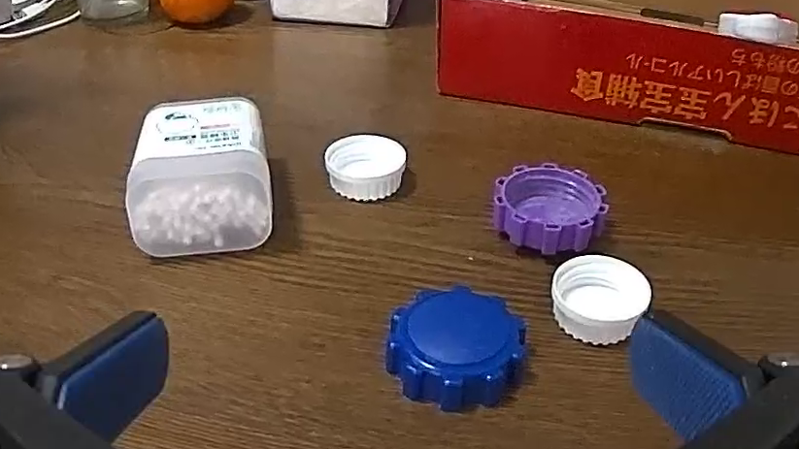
Measure the white bottle cap seen at (364, 169) to the blue cap seen at (455, 352), straight line. I need it in cm.
Approx. 13.5cm.
In terms of distance to the camera, which is greater: the cardboard box seen at (585, 24) or the purple cap seen at (548, 208)?
The cardboard box.
ok so the white bottle cap seen at (364, 169) and the blue cap seen at (455, 352), which one is further away from the camera in this shot
The white bottle cap.
Confirm or deny: the purple cap seen at (548, 208) is wider than 10cm. Return a boolean.
False
